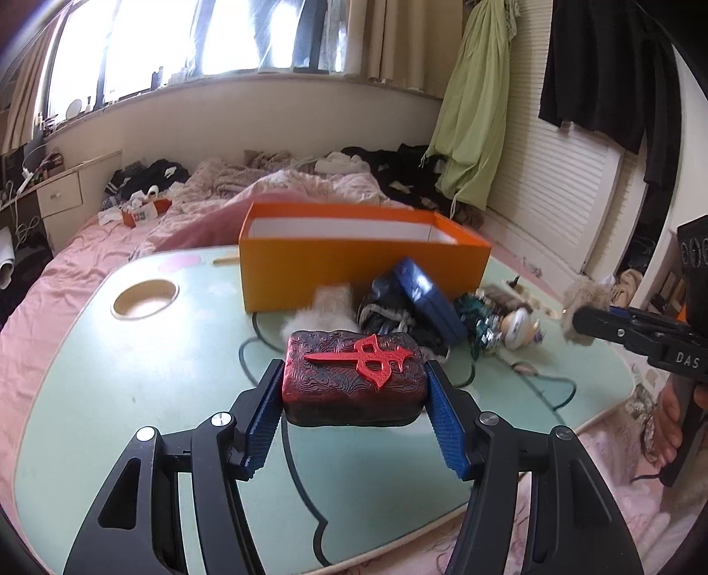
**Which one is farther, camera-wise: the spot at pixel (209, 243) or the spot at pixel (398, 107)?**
The spot at pixel (398, 107) lies farther out.

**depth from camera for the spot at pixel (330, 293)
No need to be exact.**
21 cm, roughly.

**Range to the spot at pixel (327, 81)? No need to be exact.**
Around 100 cm.

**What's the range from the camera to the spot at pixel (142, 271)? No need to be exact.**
I'd say 26 cm.

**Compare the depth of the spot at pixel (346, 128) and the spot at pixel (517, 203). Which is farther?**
The spot at pixel (346, 128).

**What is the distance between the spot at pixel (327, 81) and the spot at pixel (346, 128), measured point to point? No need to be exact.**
Straight line: 27 cm.

